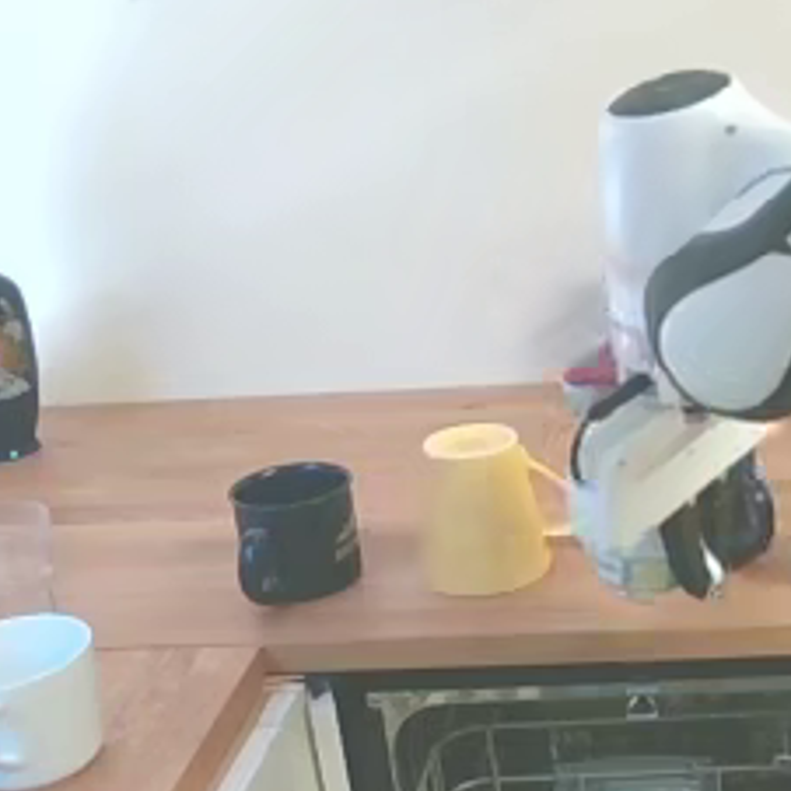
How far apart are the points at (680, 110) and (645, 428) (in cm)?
18.4
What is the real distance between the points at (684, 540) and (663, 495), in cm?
6.7
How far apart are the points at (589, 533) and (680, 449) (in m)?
0.08
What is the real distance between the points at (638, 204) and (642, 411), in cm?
12.8
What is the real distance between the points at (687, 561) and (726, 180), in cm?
27.9
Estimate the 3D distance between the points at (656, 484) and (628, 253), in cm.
14.6
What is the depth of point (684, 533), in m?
0.91
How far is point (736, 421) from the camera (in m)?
0.89
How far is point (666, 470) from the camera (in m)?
0.85
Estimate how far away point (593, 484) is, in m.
0.81
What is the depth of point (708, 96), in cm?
72.7
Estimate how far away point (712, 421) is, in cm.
87.0
